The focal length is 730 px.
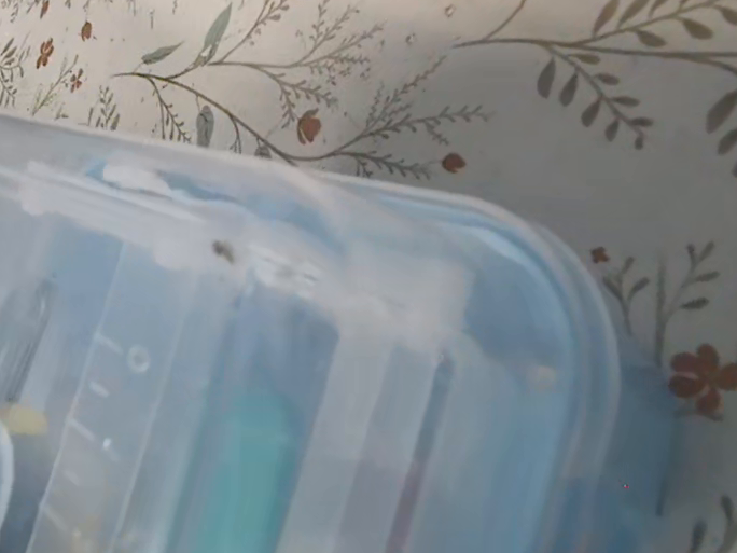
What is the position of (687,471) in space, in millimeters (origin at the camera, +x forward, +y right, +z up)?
(170, 64, -37)

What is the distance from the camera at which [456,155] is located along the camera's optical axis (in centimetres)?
21.4

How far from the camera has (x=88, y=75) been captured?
13.33 inches

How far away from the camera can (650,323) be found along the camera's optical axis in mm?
179

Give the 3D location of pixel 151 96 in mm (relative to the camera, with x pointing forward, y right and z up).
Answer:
(305, -98, 75)

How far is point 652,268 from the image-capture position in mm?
181

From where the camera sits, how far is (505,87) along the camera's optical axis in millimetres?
210

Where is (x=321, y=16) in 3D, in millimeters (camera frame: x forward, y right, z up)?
(256, -18, 88)

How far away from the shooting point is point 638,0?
194mm

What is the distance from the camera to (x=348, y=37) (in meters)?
0.246

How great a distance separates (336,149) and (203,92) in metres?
0.079

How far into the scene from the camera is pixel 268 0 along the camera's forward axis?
0.273 m

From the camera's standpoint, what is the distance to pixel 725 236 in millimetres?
174
